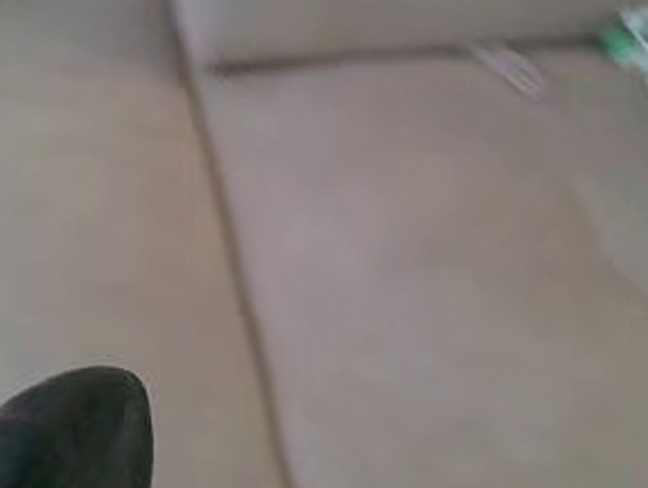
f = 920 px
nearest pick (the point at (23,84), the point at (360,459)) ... The point at (360,459)
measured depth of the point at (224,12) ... 90.1 cm
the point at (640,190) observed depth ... 83.1 cm
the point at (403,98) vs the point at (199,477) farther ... The point at (403,98)
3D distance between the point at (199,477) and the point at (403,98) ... 46.3 cm
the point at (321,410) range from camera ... 63.7 cm
